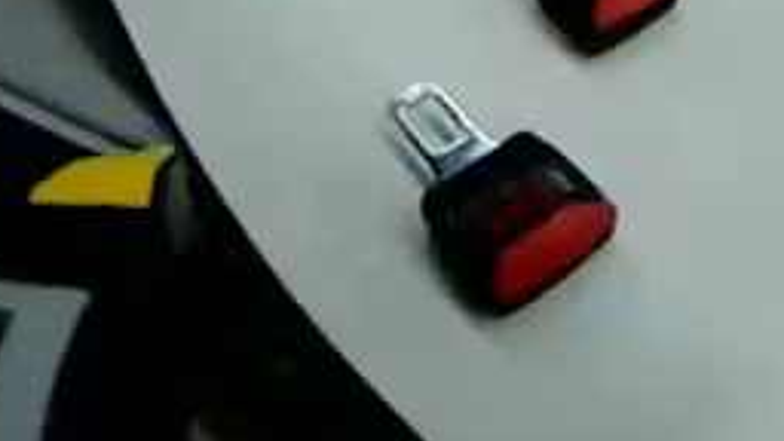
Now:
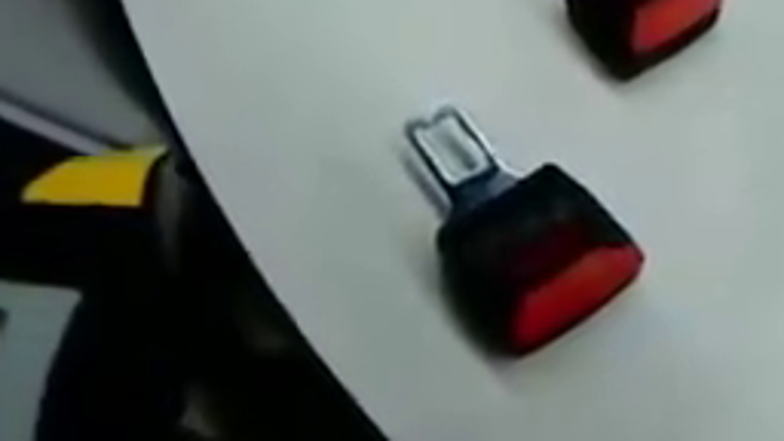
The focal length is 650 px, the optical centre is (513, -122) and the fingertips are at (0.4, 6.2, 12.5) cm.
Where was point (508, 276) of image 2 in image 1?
[488, 235]
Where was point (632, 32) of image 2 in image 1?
[595, 10]
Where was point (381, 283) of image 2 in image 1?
[372, 253]
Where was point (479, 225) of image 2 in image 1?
[461, 193]
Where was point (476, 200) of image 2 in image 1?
[456, 169]
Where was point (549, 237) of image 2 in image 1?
[526, 197]
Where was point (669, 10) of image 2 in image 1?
out of view
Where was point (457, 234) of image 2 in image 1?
[441, 202]
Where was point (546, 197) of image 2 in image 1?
[522, 162]
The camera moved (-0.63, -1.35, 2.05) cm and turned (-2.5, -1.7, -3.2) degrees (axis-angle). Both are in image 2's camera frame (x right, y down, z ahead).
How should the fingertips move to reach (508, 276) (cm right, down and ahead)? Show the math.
Same point in image 1: (488, 235)
Lens distortion: too large to triangulate
Estimated depth: about 15.6 cm
Right of the camera: about -0.1 cm
Down from the camera: about 11.0 cm
From the fingertips = (right, down, depth) - fingertips = (-0.1, 11.0, 15.6) - (0.4, 6.2, 12.5) = (-0.5, 4.8, 3.1) cm
Between the fingers? no
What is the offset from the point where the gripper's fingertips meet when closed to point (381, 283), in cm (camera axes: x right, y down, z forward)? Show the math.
Same point in image 1: (372, 253)
Lens distortion: too large to triangulate
Estimated depth: about 17.4 cm
Right of the camera: about -4.2 cm
Down from the camera: about 12.8 cm
From the fingertips = (right, down, depth) - fingertips = (-4.2, 12.8, 17.4) - (0.4, 6.2, 12.5) = (-4.6, 6.6, 4.9) cm
Between the fingers? no
